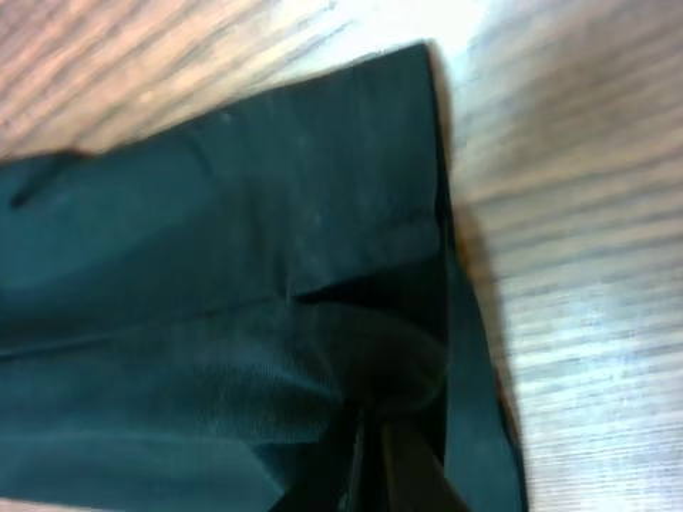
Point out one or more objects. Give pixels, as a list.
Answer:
- leg hems [347,327]

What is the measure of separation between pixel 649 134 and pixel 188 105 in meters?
0.146

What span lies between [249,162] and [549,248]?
4.12 inches

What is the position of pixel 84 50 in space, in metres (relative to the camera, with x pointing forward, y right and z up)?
(0.166, -0.089, 0.072)

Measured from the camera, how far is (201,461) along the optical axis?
8.84 inches

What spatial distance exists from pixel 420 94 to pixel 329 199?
46 mm

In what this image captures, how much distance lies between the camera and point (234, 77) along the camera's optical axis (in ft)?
0.504

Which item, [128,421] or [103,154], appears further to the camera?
[128,421]

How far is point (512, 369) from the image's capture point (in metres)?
0.170

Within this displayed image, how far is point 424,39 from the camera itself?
5.18 inches

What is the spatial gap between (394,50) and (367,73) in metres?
0.010

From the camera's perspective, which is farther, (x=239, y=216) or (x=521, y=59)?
(x=239, y=216)

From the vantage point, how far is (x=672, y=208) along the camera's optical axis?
13.0cm

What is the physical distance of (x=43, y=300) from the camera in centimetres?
21.5

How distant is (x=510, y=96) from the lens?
131 mm

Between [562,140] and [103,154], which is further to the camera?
[103,154]

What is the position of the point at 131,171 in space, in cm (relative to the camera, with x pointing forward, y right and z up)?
(17.6, -7.8, 3.2)

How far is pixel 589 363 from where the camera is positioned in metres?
0.159
